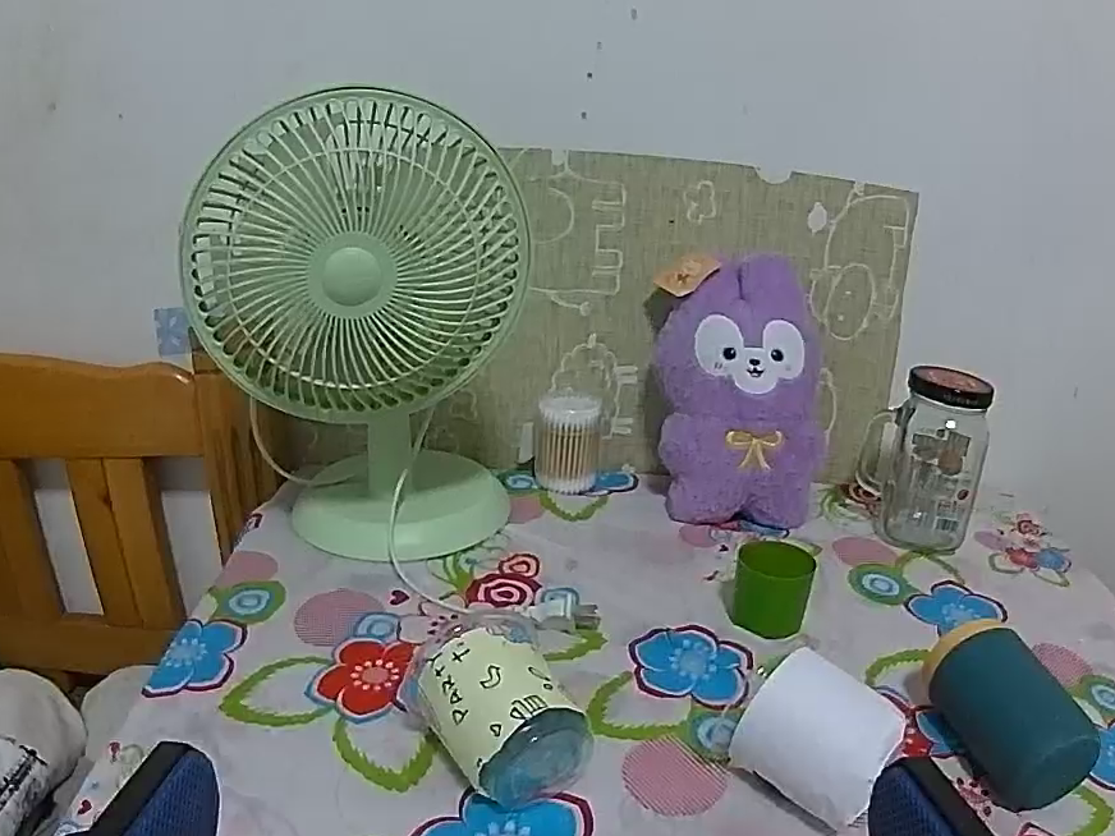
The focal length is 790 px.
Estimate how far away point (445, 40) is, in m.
0.552
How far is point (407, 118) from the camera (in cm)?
40.8
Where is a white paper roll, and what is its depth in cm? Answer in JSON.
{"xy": [818, 730], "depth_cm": 32.9}
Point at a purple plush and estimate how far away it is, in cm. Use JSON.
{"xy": [739, 349], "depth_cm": 59.3}
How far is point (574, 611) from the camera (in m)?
0.489
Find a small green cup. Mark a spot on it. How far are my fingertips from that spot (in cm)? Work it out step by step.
Where the fingertips would meet: pixel (536, 729), depth ≈ 13.1 cm
Small green cup: pixel (775, 575), depth ≈ 50.8 cm
Ahead = object depth - fingertip depth = 50.8 - 13.1 = 37.7 cm
Right of the fingertips ≈ 15.9 cm
Down from the fingertips ≈ -0.1 cm
Distance = √(ahead² + right² + down²) = √(37.7² + 15.9² + (-0.1)²) = 40.9 cm
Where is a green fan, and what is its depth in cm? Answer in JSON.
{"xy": [356, 234], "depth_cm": 42.1}
